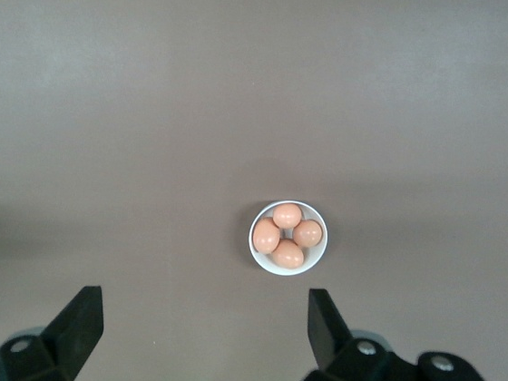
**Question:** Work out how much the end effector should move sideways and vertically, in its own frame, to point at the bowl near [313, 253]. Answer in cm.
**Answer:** right: 14.2, down: 11.8

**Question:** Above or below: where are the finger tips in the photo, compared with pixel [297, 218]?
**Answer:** below

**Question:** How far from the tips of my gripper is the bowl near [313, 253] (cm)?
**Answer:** 41.6

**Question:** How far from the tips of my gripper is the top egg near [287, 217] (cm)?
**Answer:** 36.3

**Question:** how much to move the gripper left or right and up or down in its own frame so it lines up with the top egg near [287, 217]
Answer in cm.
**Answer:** right: 9.5, down: 5.2

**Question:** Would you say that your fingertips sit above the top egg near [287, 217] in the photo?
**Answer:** no

